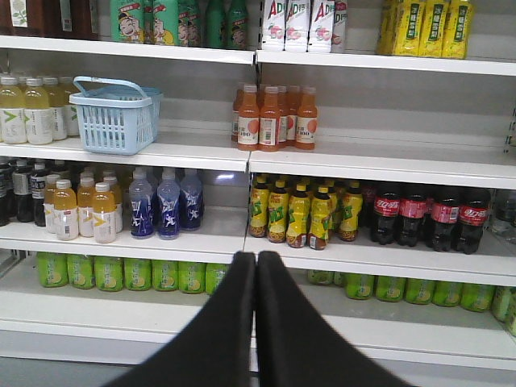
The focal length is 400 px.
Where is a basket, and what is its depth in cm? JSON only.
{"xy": [117, 113], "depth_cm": 105.4}
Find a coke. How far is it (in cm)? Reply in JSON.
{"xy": [385, 210], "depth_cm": 128.2}
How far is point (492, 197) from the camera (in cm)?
145.4
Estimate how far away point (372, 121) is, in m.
1.415
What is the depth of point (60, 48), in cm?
103.9
